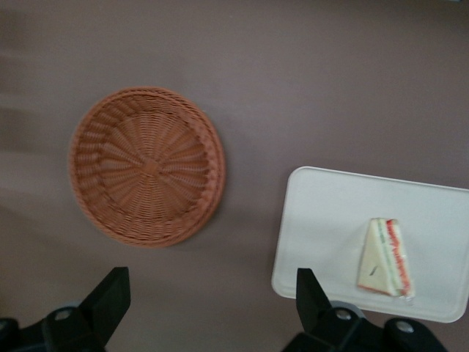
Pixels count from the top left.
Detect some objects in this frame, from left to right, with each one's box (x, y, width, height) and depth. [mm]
brown wicker basket: [69, 87, 157, 160], 555 mm
white plastic tray: [272, 166, 197, 157], 553 mm

